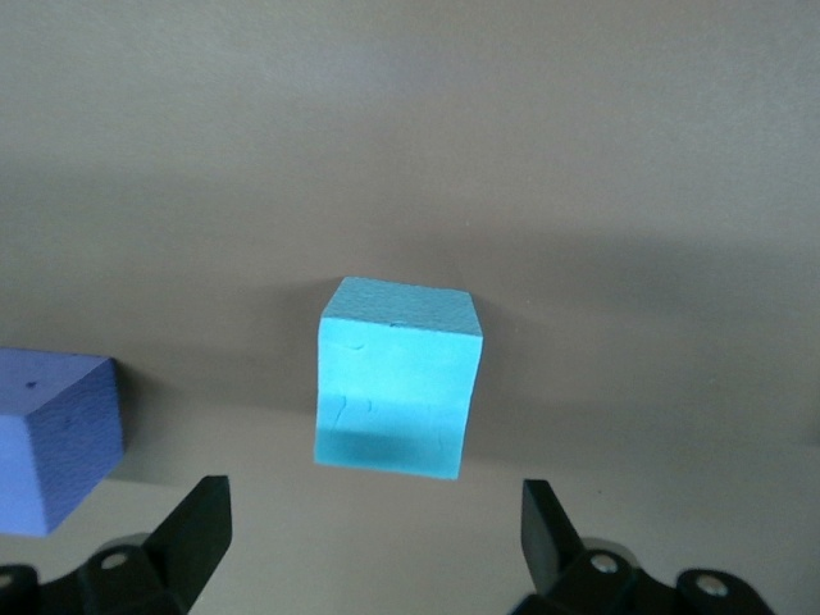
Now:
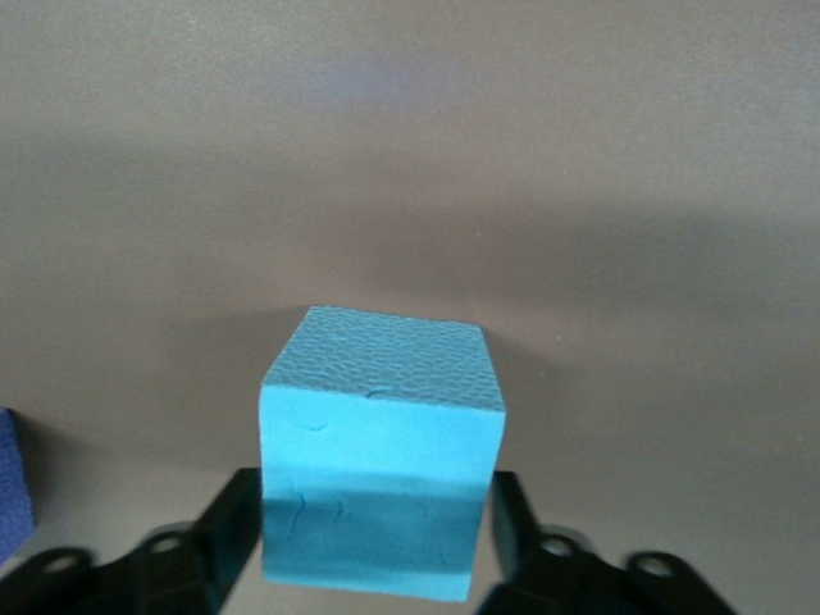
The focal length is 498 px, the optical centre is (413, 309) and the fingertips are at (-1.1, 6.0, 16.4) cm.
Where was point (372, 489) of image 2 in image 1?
[393, 391]
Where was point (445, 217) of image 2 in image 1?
[443, 211]
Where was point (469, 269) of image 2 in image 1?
[461, 250]
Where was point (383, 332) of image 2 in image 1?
[399, 293]
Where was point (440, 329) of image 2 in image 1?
[439, 293]
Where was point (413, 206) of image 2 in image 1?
[420, 204]
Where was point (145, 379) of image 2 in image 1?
[218, 333]
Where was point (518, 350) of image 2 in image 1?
[496, 310]
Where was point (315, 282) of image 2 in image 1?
[348, 259]
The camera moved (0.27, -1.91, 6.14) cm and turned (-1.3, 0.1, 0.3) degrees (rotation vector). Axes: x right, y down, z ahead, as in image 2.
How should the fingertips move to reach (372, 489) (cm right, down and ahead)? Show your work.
Match in image 1: (393, 391)
Lens distortion: small
Without the rotation = (393, 391) rotated by (1.3, -0.1, -0.3) degrees = (393, 380)
Disparity in y = 380 - 489 = -109 px
Pixels from centre = 380 - 309 = 71 px
Depth = (focal length * move down - pixels from centre * move ahead) / disparity = (498 * (-1.91) - 71 * 6.14) / (-109) = (-951.18 - 435.94) / (-109) = -1387.12 / (-109) = 12.7 cm
Right of the camera = (x - centre x) * depth / focal length = (372 - 413) * 12.7 / 498 = -1.0 cm
Down from the camera = (y - centre y) * depth / focal length = (489 - 309) * 12.7 / 498 = 4.6 cm
Offset = (right, down, depth) - fingertips = (-1.0, 4.6, 12.7) - (-1.1, 6.0, 16.4) = (0.1, -1.4, -3.7) cm
Between the fingers? maybe
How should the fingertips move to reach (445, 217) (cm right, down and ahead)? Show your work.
Match in image 1: (443, 211)
Lens distortion: small
Without the rotation = (443, 211) rotated by (1.3, -0.1, -0.3) degrees = (442, 199)
Disparity in y = 199 - 217 = -18 px
Pixels from centre = 199 - 309 = -110 px
Depth = (focal length * move down - pixels from centre * move ahead) / disparity = (498 * (-1.91) - (-110) * 6.14) / (-18) = (-951.18 - (-675.4)) / (-18) = -275.78 / (-18) = 15.3 cm
Right of the camera = (x - centre x) * depth / focal length = (445 - 413) * 15.3 / 498 = 1.0 cm
Down from the camera = (y - centre y) * depth / focal length = (217 - 309) * 15.3 / 498 = -2.8 cm
Offset = (right, down, depth) - fingertips = (1.0, -2.8, 15.3) - (-1.1, 6.0, 16.4) = (2.1, -8.8, -1.1) cm
Between the fingers? no
